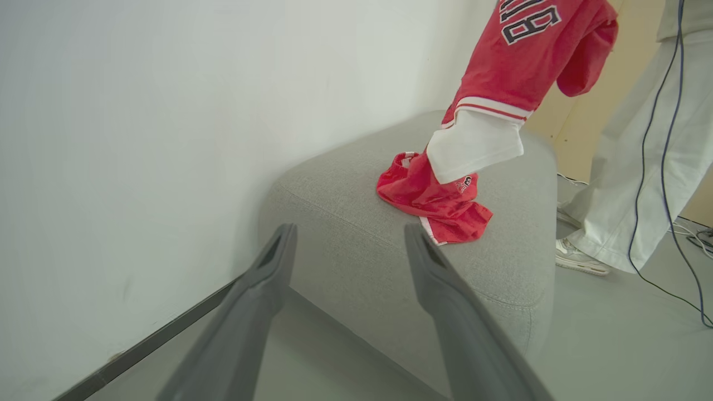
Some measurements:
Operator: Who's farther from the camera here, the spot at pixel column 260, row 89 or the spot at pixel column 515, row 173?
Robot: the spot at pixel column 515, row 173
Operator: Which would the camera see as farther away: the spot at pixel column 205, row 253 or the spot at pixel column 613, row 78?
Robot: the spot at pixel column 613, row 78
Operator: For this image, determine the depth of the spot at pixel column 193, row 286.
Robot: 572 mm
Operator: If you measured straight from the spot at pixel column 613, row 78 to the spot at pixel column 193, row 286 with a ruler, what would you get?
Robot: 2133 mm
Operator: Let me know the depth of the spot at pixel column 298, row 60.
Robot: 545 mm
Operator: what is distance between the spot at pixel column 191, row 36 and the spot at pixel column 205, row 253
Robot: 403 mm
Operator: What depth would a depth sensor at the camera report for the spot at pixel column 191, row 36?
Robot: 375 mm
